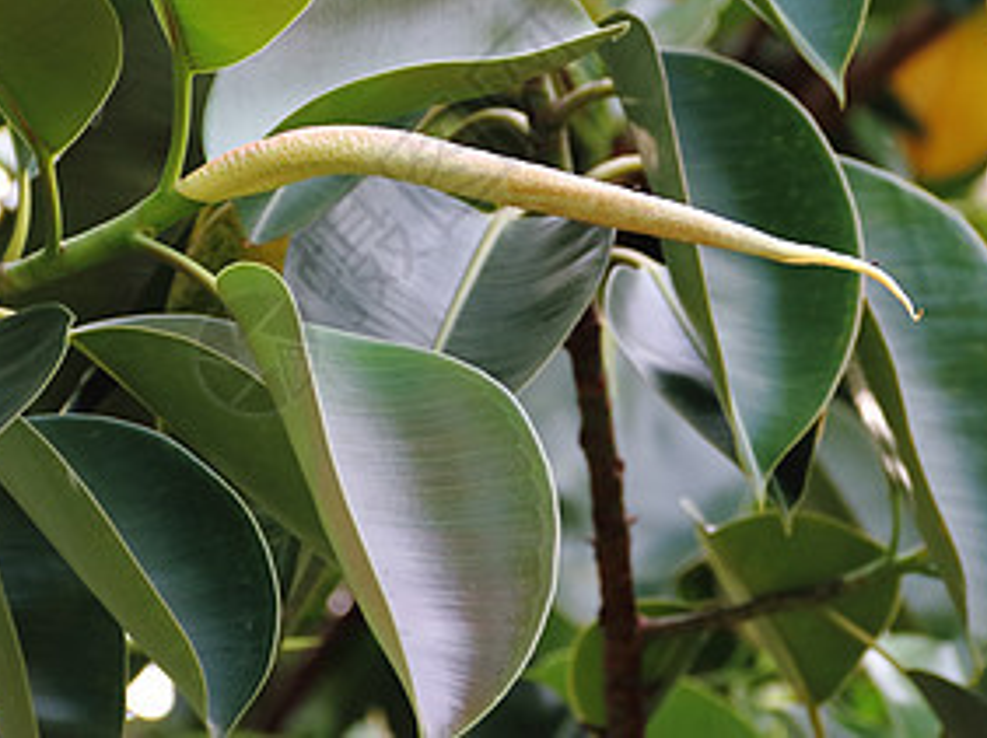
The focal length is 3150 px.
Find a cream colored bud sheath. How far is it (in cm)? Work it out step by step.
Location: (491, 190)
Endpoints: (197, 169), (911, 302)
Span in the image = √((911 - 197)² + (302 - 169)²) = 726 px
Physical span ≈ 14.5 cm
Depth = focal length · physical span / span in the image = 3150 · 14.5 / 726 = 62.9 cm
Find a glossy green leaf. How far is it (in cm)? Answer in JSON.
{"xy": [960, 400], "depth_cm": 81.8}
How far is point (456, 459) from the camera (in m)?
0.671
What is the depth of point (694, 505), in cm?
109.2
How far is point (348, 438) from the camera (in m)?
0.671
